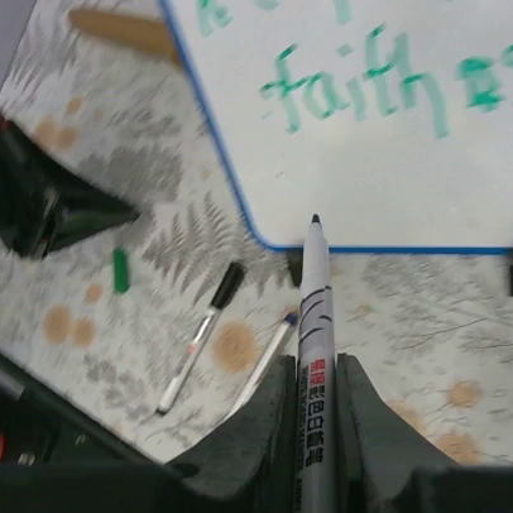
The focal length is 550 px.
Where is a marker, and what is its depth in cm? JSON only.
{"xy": [234, 273], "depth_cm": 43.7}
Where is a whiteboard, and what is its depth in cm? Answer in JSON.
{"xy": [480, 121], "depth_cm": 28.7}
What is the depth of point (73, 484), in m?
0.032
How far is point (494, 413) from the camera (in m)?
0.337
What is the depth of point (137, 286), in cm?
49.5
